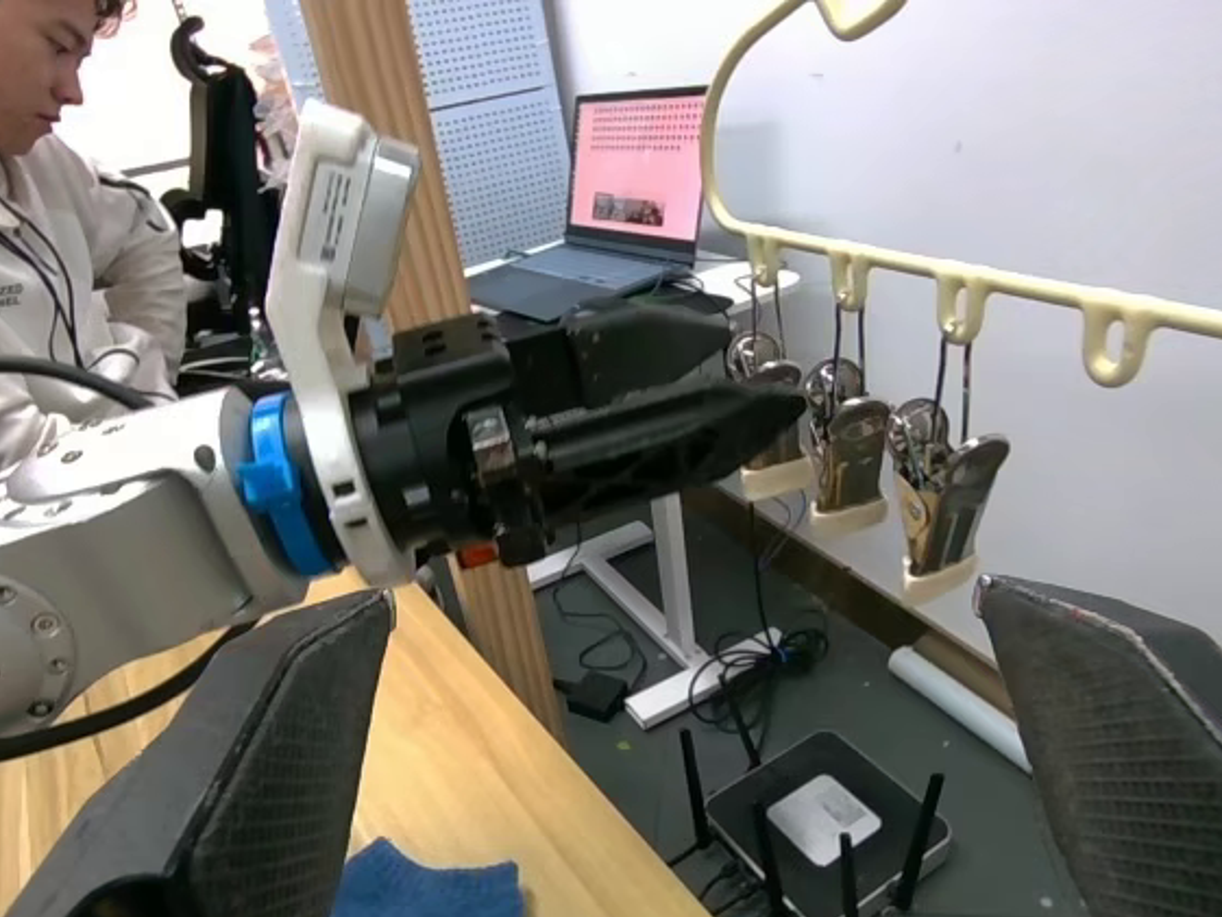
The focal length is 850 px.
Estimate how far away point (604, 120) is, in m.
1.364
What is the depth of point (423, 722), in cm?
44.4
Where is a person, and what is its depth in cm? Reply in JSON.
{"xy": [27, 197], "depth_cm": 89.6}
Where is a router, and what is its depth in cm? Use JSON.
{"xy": [824, 815], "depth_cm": 101.2}
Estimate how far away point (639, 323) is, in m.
0.252
